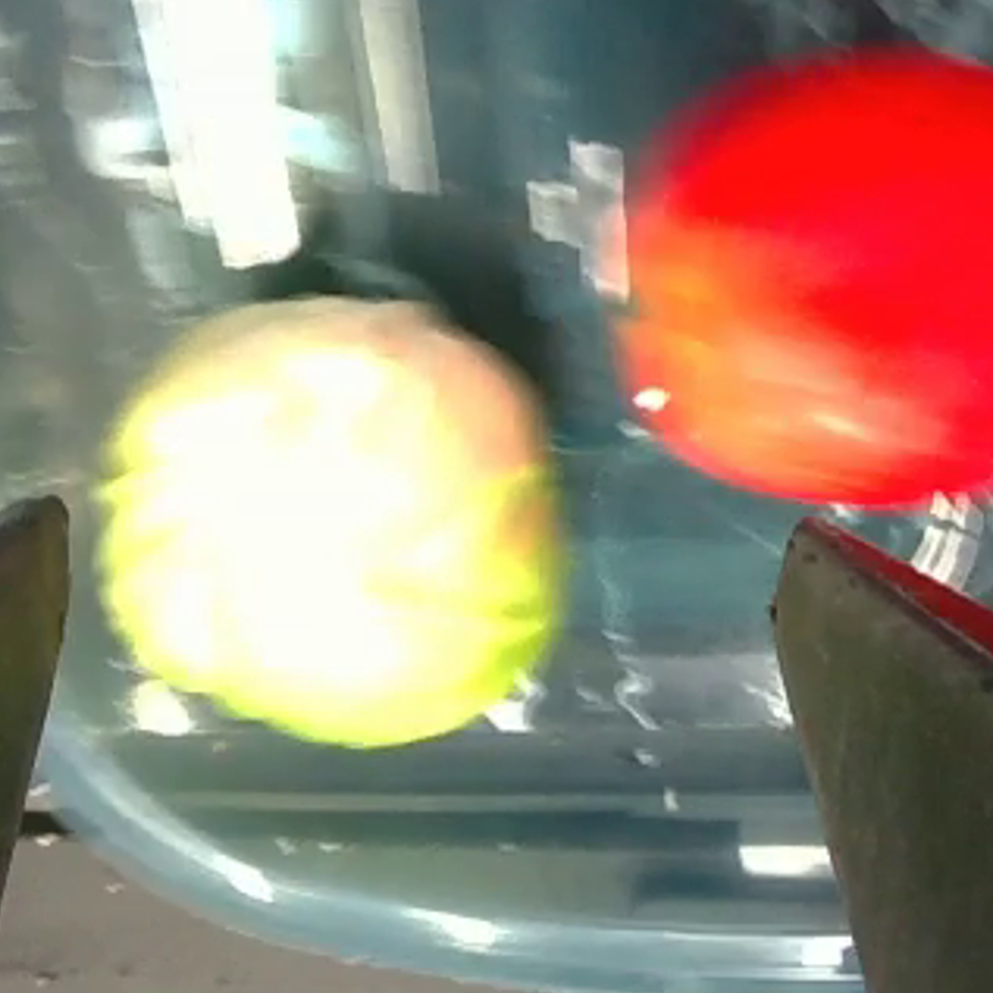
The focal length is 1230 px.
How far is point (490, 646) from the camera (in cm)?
23.8
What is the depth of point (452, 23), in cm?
26.2
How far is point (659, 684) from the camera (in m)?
0.33
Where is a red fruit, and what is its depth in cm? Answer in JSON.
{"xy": [891, 264], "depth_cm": 19.3}
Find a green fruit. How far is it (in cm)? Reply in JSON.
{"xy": [327, 490], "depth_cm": 22.6}
